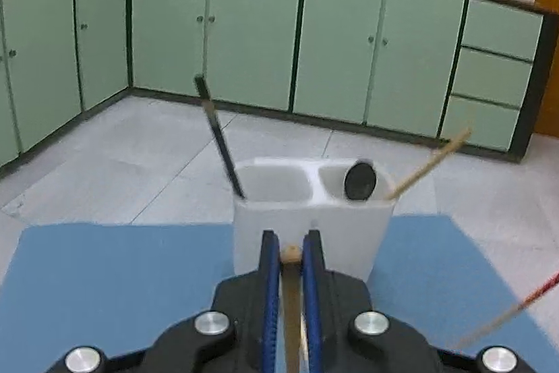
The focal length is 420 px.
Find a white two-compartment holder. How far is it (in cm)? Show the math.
Pixel: (292, 190)
Opposite edges: (234, 213), (388, 221)
Size in pixels = √((388 - 234)² + (221 - 213)²) = 154 px
Actual size ≈ 13.8 cm
Distance = focal length · actual size / size in pixels = 420 · 13.8 / 154 = 37.6 cm
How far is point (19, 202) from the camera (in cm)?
122.7
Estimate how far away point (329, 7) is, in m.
1.770
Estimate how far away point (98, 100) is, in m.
1.923
